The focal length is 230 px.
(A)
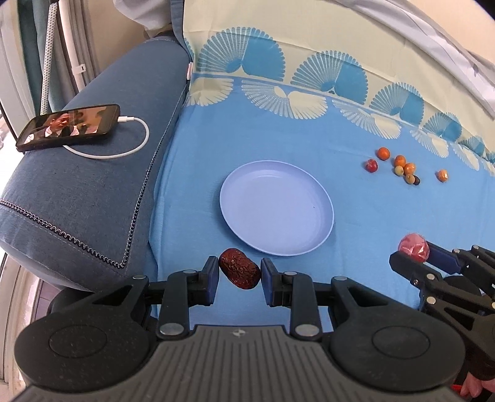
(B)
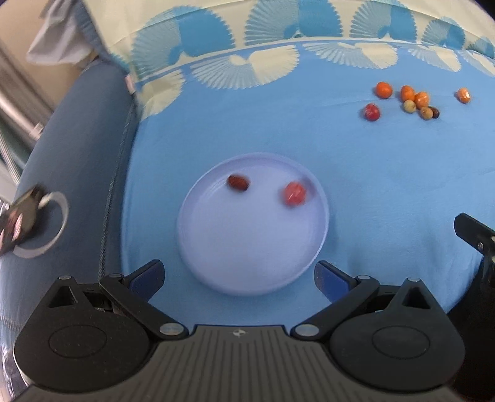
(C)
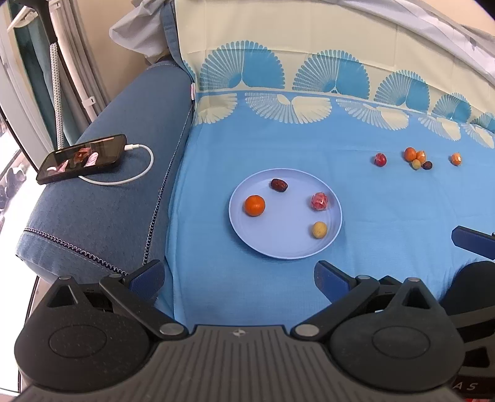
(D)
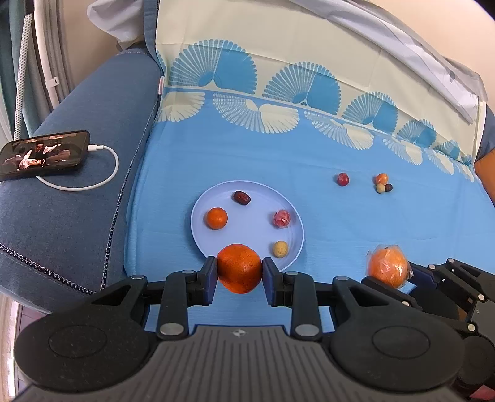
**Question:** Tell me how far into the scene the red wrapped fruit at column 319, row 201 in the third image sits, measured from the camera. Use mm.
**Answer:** 389 mm

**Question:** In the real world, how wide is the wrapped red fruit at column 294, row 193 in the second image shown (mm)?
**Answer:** 32 mm

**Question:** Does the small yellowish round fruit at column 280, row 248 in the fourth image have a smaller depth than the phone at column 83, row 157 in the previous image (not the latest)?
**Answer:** no

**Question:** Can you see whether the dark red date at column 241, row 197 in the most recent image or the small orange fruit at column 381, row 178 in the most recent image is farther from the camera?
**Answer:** the small orange fruit

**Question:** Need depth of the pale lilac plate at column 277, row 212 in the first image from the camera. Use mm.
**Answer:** 390 mm

